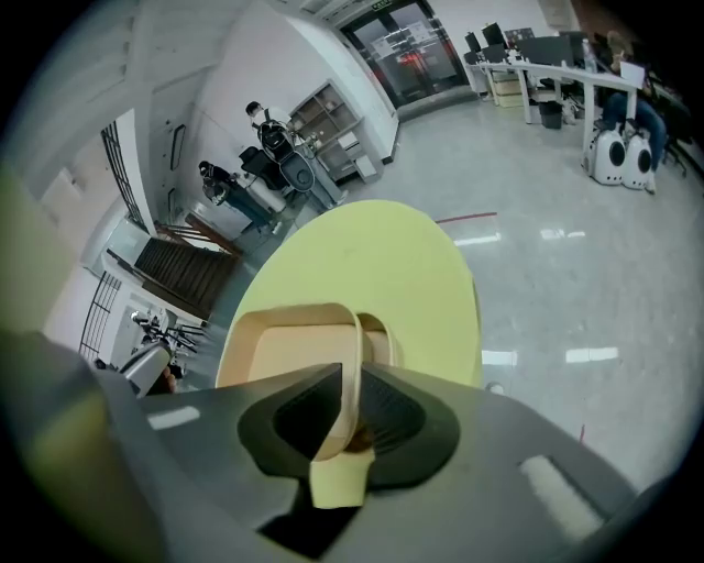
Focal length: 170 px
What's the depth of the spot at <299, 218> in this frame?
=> around 78.2in
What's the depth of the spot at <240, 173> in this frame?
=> around 96.1in
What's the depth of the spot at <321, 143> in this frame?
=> around 69.2in
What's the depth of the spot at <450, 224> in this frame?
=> around 39.9in
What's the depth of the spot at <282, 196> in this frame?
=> around 105.2in
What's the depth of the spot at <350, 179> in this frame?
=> around 91.7in
